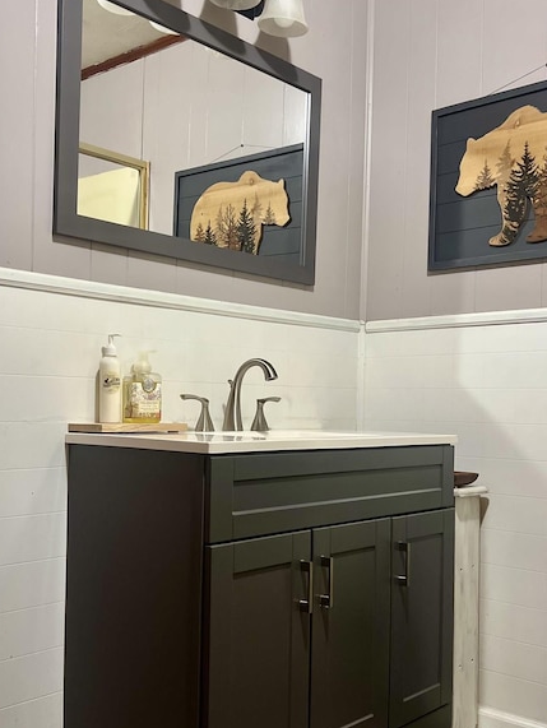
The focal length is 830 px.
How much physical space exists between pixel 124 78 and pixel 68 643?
4.61ft

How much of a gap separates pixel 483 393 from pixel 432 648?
800mm

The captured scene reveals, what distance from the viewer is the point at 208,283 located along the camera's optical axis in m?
2.39

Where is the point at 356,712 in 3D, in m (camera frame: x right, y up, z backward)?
(0.20, -0.85, -1.98)

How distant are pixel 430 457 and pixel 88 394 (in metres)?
0.93

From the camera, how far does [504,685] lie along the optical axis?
8.09 ft

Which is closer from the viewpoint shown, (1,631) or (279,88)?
(1,631)

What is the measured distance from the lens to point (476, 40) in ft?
8.92

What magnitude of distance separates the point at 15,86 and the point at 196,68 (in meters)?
0.59

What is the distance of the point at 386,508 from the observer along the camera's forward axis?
2.11 meters

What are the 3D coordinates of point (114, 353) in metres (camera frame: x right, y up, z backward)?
(-0.39, 0.02, -2.03)

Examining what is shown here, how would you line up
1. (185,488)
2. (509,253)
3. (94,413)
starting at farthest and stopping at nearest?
(509,253) → (94,413) → (185,488)

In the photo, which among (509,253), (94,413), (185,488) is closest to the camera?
(185,488)

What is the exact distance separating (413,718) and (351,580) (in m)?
0.49

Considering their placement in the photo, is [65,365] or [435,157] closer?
[65,365]

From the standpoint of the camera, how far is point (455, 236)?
2718 mm

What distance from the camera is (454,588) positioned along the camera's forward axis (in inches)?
93.2

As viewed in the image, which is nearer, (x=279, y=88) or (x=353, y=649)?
(x=353, y=649)

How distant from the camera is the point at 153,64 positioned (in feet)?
7.33

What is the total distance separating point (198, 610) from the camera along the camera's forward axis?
165 centimetres

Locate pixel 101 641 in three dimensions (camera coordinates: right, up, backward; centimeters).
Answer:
(-39, -63, -186)

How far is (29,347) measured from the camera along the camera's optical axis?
1.91 metres

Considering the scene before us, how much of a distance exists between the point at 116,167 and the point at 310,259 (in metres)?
0.80
